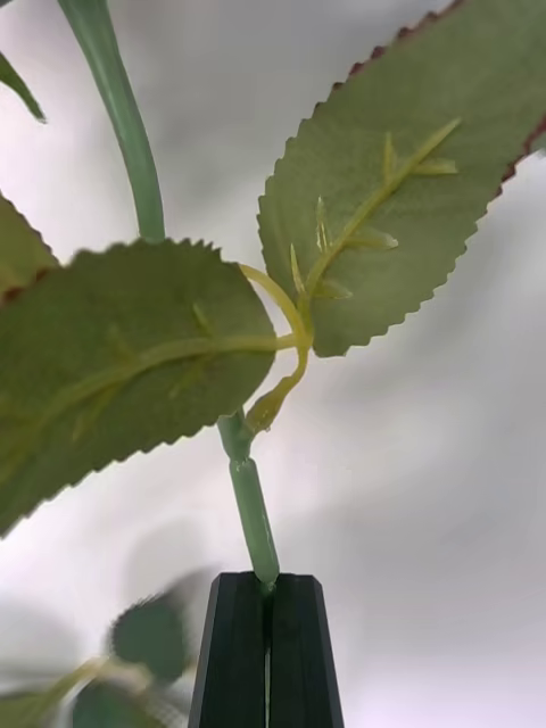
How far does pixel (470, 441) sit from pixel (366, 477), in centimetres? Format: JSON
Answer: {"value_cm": 3.5}
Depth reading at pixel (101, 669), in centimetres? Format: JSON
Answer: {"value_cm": 17.1}
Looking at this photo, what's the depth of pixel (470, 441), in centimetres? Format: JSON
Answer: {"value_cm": 14.1}
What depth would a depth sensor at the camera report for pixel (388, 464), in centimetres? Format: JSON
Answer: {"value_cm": 14.5}
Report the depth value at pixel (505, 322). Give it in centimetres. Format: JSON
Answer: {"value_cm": 13.1}
